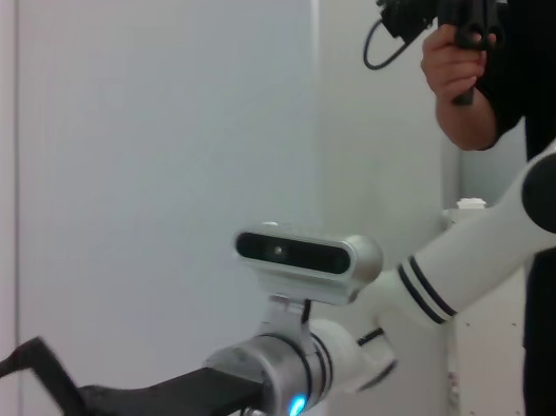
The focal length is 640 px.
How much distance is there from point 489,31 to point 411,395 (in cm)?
137.1

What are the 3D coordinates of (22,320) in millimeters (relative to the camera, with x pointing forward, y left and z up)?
(849, 333, -147)

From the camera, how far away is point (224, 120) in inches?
33.26

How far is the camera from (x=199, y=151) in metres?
0.84

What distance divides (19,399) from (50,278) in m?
0.16

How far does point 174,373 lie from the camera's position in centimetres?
81.6

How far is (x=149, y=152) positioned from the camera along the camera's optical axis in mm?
854

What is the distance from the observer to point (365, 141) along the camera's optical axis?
1939 millimetres

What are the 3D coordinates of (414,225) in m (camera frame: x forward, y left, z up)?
(1.916, -0.406, -0.054)

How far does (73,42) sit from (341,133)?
1.15 m

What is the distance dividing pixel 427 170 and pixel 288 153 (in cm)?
119.2

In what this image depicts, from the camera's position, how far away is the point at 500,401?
1793 mm

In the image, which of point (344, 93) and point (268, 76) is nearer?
point (268, 76)

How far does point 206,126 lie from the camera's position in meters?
0.85

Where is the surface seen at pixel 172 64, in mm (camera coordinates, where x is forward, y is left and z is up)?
(863, 141, 192)

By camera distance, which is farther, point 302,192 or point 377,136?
point 377,136

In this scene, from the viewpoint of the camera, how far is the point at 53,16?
89.2 cm

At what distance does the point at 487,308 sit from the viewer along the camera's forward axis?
181.3 centimetres

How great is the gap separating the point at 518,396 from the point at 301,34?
1.36 metres

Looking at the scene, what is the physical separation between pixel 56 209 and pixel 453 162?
2879 millimetres
